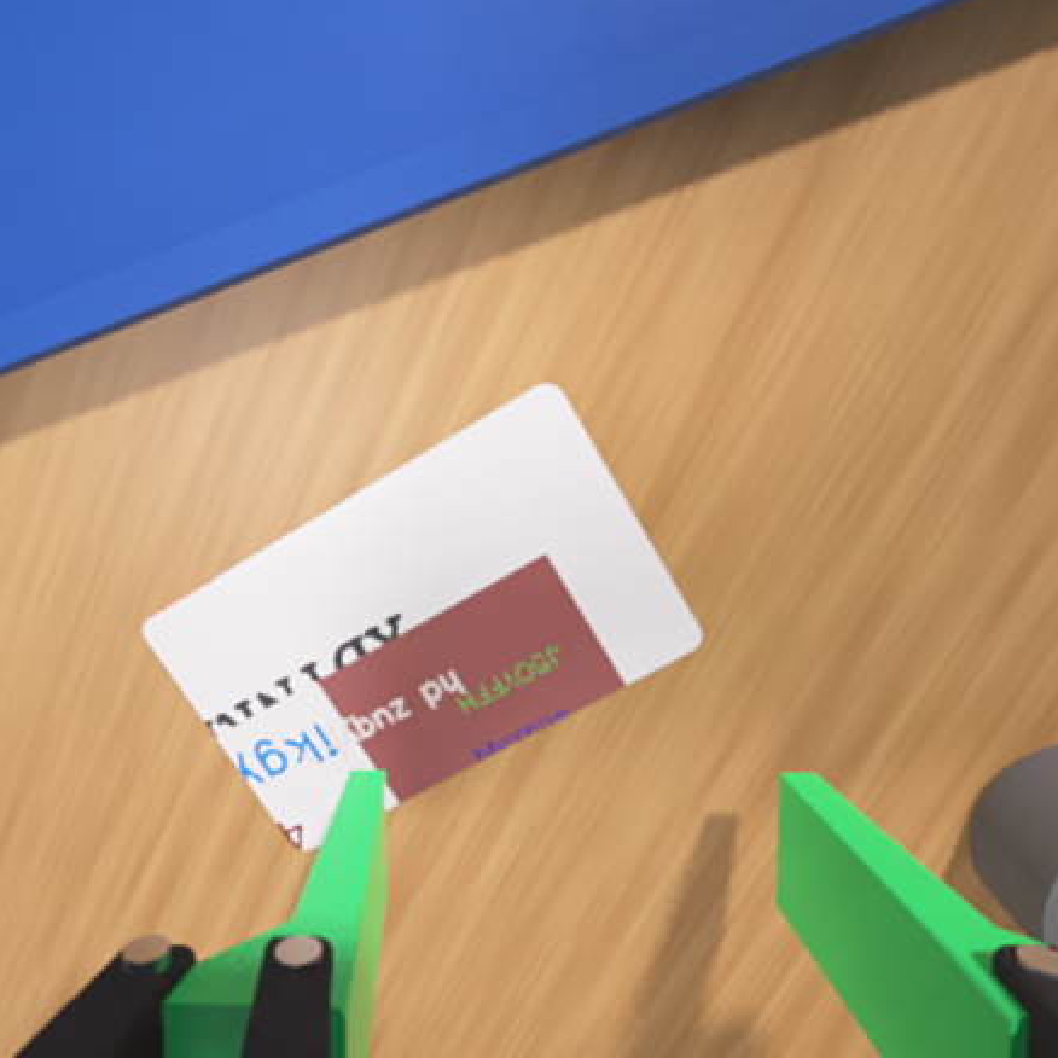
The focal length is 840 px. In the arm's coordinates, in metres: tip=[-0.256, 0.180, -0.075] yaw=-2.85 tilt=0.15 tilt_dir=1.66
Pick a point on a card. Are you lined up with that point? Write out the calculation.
Card: at (428, 619)
Where the gripper would land: (565, 765)
Gap right in the image ≈ -0.025 m
Gap up in the image ≈ 0.028 m
Image right, in the arm's axes = (cos(yaw), sin(yaw)) = (cos(-2.85), sin(-2.85)) = (-0.958, -0.287)
Image up, in the arm's axes = (-sin(yaw), cos(yaw)) = (0.287, -0.958)
Move = gap right × image right + gap up × image up = -0.025 × (-0.958, -0.287) + 0.028 × (0.287, -0.958) = (0.032, -0.020) m
Goal = tip + move = (-0.256, 0.180) + (0.032, -0.020) = (-0.224, 0.160) m
Distance to move = √(0.032² + (-0.020)²) = 0.038 m
Lined up (within 0.02 m)? 0.038 ≥ 0.02, so no
